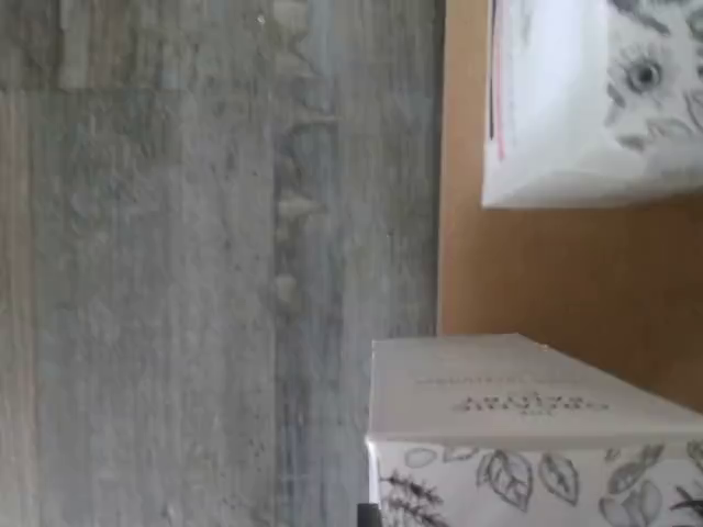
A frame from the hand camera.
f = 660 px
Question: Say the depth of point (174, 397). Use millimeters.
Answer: 396 mm

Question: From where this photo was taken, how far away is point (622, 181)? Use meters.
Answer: 0.174 m

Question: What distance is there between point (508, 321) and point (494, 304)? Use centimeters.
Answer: 1.0 cm

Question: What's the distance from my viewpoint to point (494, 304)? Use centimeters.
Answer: 31.9 cm

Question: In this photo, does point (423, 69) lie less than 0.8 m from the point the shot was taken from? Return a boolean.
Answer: True

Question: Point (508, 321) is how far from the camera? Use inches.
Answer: 12.6 in

